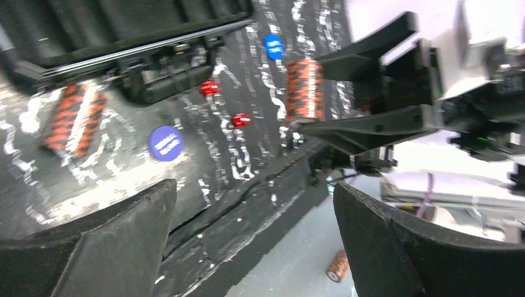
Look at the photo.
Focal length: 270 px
Q: Ignore everything else; how wide is the blue disc near (166, 145)?
A: ~4 centimeters
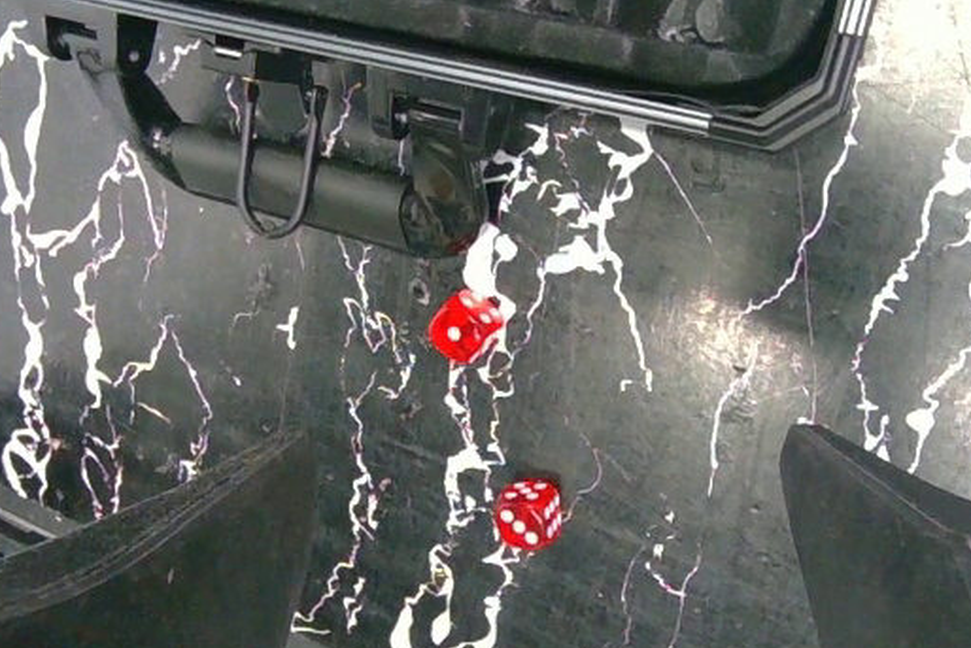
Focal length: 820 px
Q: Ignore everything else; how wide is the red die near (529, 514)?
A: ~2 centimeters
